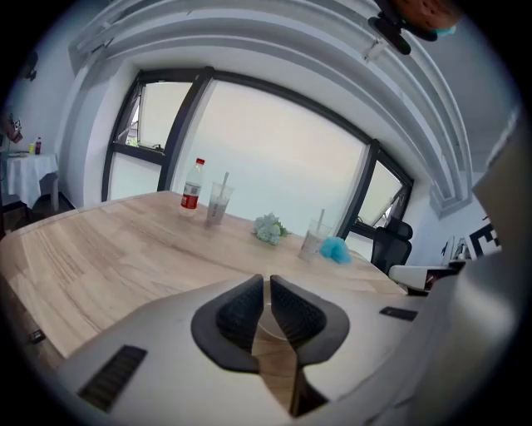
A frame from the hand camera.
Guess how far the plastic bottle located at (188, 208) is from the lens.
The camera is 42.0 centimeters from the plastic bottle located at (188, 208).
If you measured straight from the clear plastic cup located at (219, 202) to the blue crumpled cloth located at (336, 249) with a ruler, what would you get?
It's about 56.3 centimeters.
